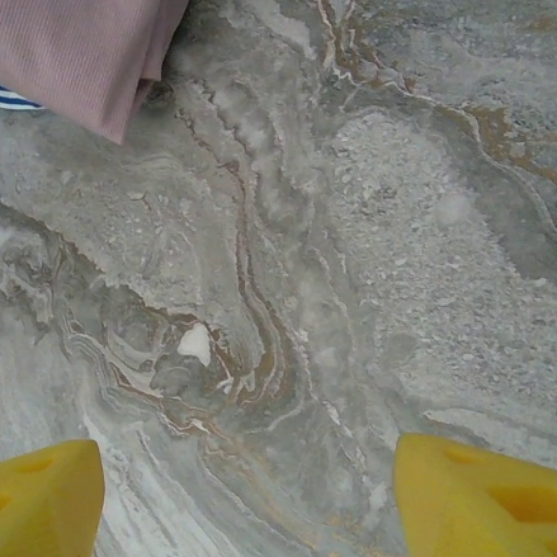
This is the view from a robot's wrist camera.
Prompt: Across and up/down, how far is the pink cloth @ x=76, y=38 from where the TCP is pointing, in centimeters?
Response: left: 8.4, then up: 7.3

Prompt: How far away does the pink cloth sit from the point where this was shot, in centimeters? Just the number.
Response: 24.8

